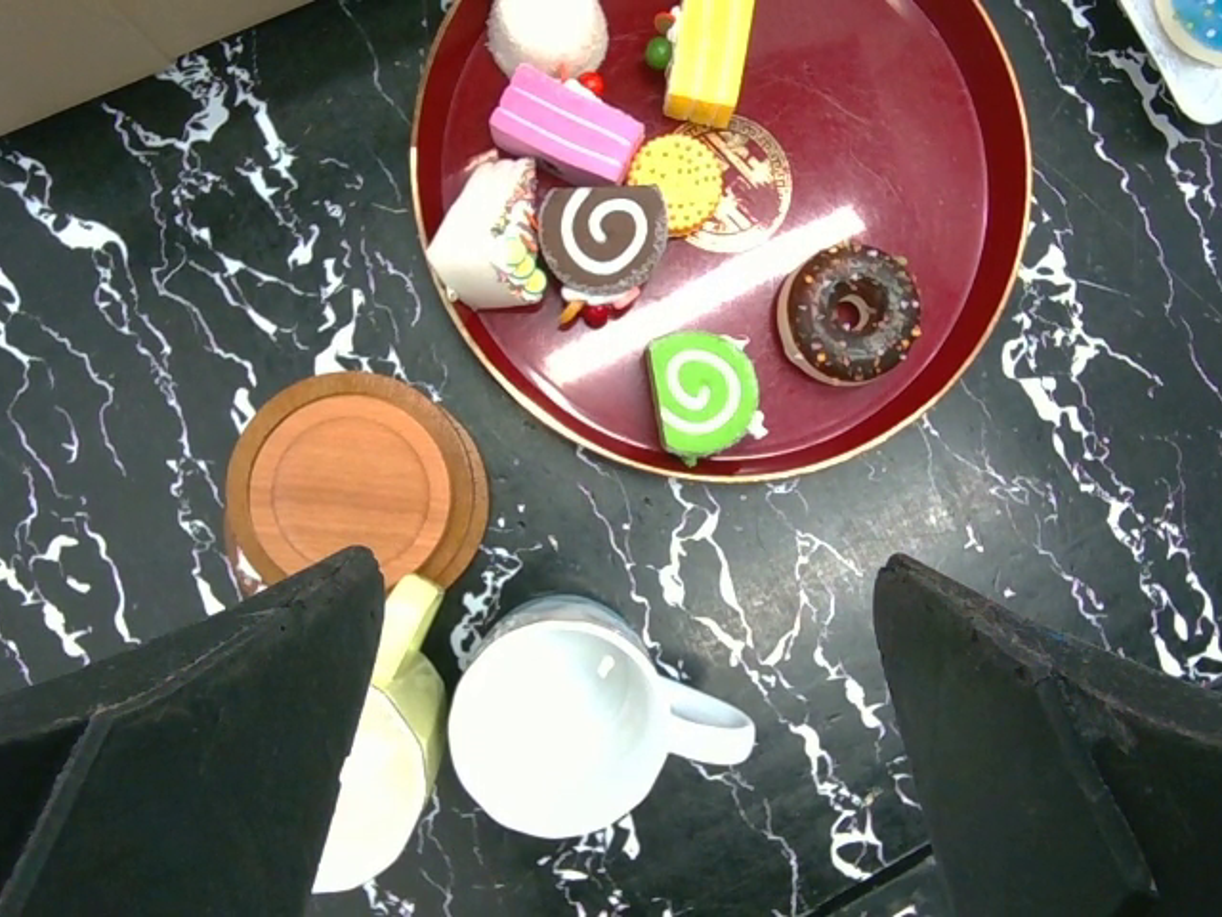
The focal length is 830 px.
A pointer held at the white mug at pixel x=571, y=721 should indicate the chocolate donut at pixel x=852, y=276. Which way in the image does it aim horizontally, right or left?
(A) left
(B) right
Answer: (B)
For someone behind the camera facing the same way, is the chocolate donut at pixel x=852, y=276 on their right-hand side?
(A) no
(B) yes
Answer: (B)
